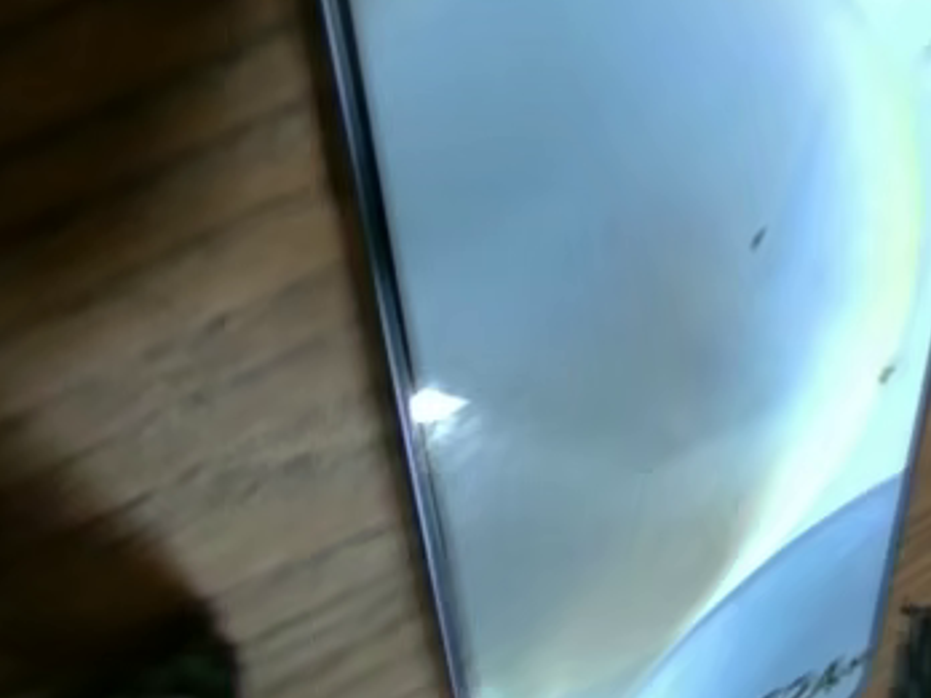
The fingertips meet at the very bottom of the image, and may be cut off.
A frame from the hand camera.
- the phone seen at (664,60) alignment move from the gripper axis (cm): right: 1.0 / up: 6.2
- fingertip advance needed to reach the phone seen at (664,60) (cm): 1.4
